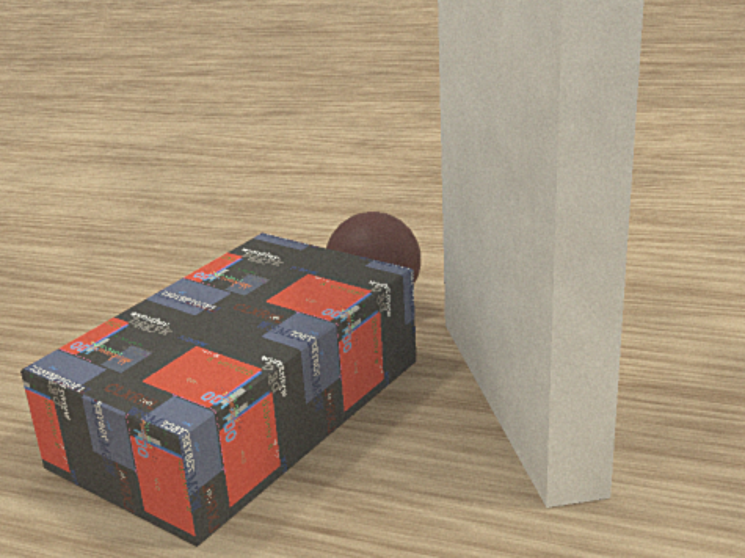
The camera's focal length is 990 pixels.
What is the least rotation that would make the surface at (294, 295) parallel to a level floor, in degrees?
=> 0 deg
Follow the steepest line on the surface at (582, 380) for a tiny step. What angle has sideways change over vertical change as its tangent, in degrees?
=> 0 deg
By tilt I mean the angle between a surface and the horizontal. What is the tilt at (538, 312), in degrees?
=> 90 deg
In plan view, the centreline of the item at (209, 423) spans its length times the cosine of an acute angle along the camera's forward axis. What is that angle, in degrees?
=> 36 deg
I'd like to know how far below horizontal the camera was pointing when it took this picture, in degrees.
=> 26 deg
